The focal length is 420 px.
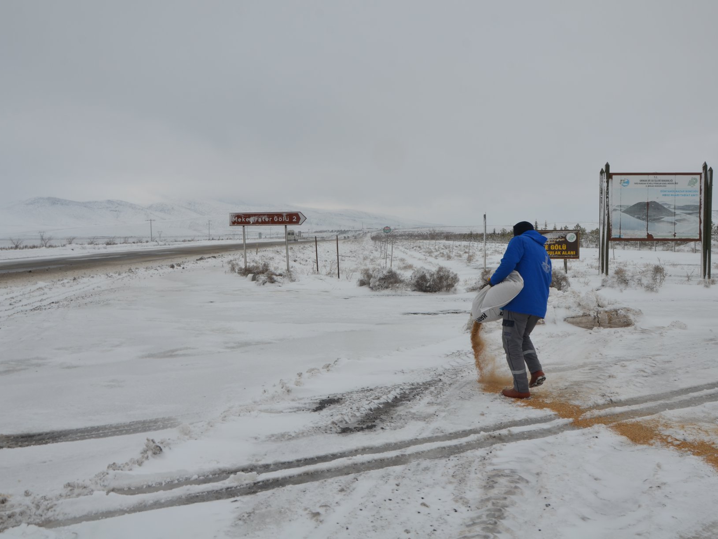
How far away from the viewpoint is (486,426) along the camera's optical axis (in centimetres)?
343

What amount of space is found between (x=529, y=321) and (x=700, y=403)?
5.51ft

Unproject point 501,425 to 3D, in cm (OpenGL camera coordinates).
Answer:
(119, -130, -345)

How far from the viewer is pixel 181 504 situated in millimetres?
2525

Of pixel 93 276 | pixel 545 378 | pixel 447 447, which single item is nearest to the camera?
pixel 447 447

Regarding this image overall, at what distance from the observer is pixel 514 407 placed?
382 cm

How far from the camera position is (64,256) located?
92.8 ft

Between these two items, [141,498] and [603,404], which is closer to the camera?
[141,498]

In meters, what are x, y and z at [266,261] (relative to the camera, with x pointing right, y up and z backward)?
(-4.61, 0.38, -21.03)

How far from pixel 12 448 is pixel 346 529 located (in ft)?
9.48

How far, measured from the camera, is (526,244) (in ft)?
13.0

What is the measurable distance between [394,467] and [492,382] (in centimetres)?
215

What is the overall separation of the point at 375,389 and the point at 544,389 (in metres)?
1.76

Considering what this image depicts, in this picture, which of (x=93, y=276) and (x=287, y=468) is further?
(x=93, y=276)

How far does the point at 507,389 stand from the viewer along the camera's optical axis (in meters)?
4.12

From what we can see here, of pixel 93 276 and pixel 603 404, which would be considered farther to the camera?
pixel 93 276

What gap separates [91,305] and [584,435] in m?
10.6

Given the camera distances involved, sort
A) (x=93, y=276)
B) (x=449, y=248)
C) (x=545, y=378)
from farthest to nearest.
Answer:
(x=449, y=248), (x=93, y=276), (x=545, y=378)

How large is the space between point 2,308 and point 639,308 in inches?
554

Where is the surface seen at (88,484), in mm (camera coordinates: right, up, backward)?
(-1757, -1399, -2773)

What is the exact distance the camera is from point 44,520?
242cm

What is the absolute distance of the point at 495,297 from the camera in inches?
157

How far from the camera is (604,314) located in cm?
695
